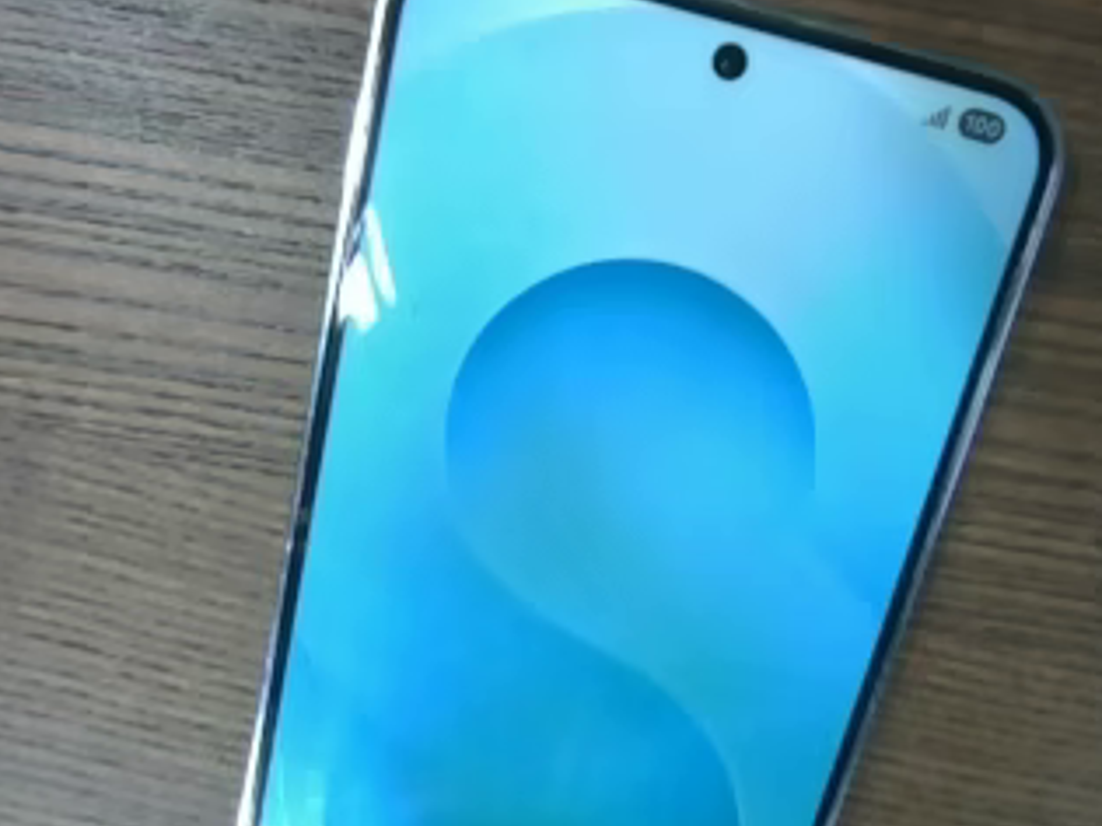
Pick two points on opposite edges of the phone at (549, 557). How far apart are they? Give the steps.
Actual size ≈ 7.1 cm
Opposite edges: (299, 499), (892, 638)
Size in pixels = √((892 - 299)² + (638 - 499)²) = 609 px
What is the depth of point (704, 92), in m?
0.12
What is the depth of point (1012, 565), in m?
0.14
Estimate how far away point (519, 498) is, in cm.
12.9
